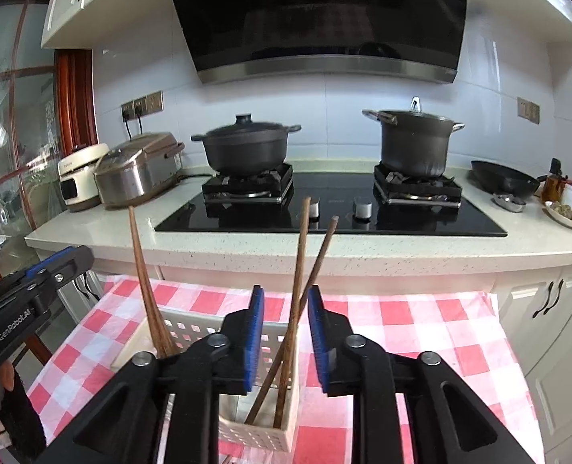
Query: depth of the spot at pixel (310, 114)
Tell me briefly.
Result: Around 832 mm.
Query: depth of the stove at (331, 205)
Tell me briefly.
Result: Around 557 mm.
Query: depth of the basket at (258, 430)
Tell me briefly.
Result: Around 145 mm.
Query: depth of the spot at pixel (226, 347)
Tell me briefly.
Result: Around 78 mm.
Query: depth of the spot at pixel (414, 271)
Tell me briefly.
Result: Around 371 mm.
Query: depth of the spot at pixel (228, 113)
Tell me briefly.
Result: Around 869 mm.
Query: Tell me how far into the scene the spot at pixel (281, 320) sits, measured from the camera. Tell me briefly.
Result: 389 mm or so.
Query: Find the real distance, not the image one, between the basket at (258, 430) and the stove at (331, 205). Tell me briefly.
Result: 481 mm
